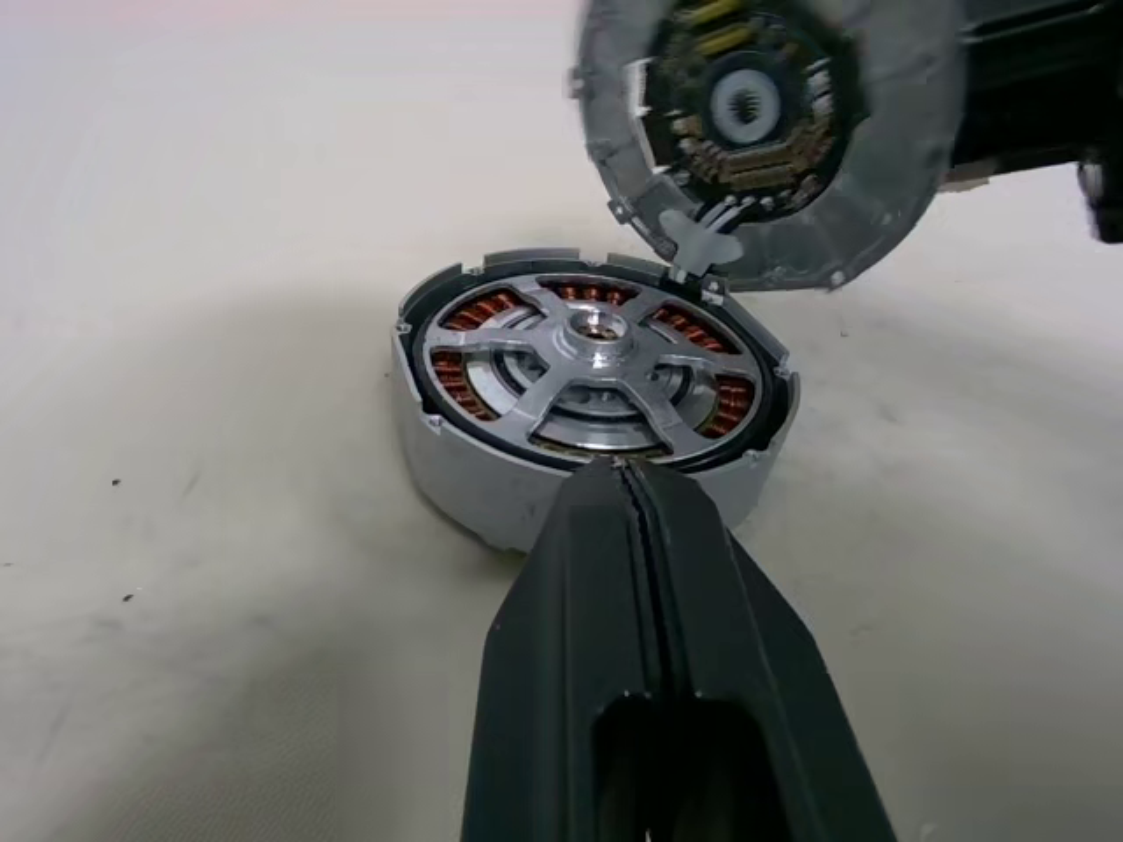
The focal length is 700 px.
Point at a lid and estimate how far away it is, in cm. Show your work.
Location: (769, 139)
Edge pixels: (586, 145), (953, 145)
Span in pixels = 953 − 586 = 367 px
Real span ≈ 7.7 cm
Distance from the camera = focal length × real span ÷ span in pixels = 700 × 7.7 ÷ 367 = 14.7 cm
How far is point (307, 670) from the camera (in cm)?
11.9
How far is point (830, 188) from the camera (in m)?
0.134
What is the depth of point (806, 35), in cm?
12.4
